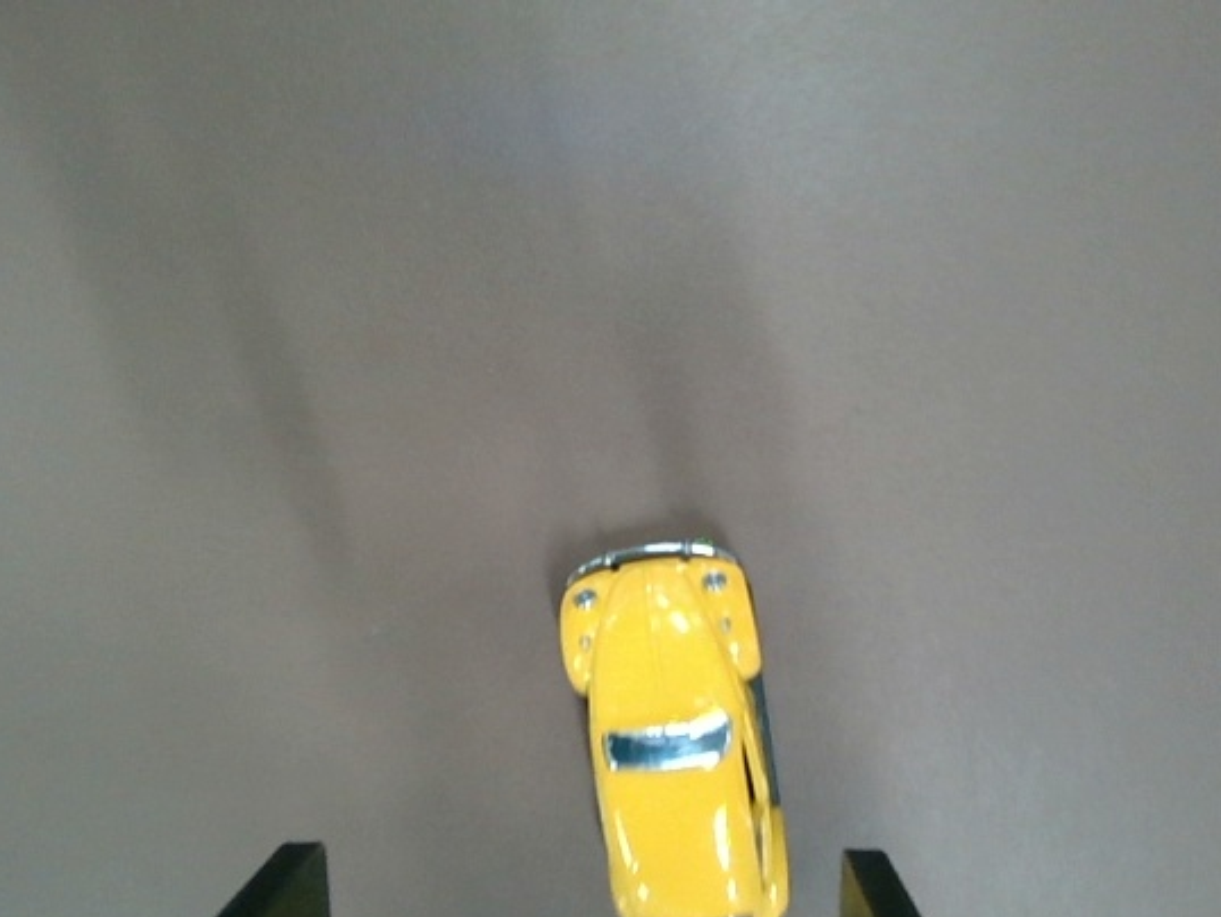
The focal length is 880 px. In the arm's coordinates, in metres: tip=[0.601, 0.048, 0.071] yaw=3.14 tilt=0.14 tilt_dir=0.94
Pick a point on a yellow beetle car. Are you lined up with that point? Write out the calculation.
Yellow beetle car: pixel (675, 761)
Going straight down, the gripper lands at: (615, 768)
Error right in the picture: about 0.014 m
Error up in the picture: about 0.002 m
Picture right, in the arm's axes = (cos(yaw), sin(yaw)) = (cos(3.14), sin(3.14)) = (-1.000, 0.002)
Picture up, in the arm's axes = (-sin(yaw), cos(yaw)) = (-0.002, -1.000)
Move = error right * picture right + error up * picture up = 0.014 * (-1.000, 0.002) + 0.002 * (-0.002, -1.000) = (-0.014, -0.002) m
Goal = tip + move = (0.601, 0.048) + (-0.014, -0.002) = (0.587, 0.046) m
Distance to move = sqrt((-0.014)^2 + (-0.002)^2) = 0.014 m
Lined up (within 0.02 m)? 0.014 < 0.02, so yes
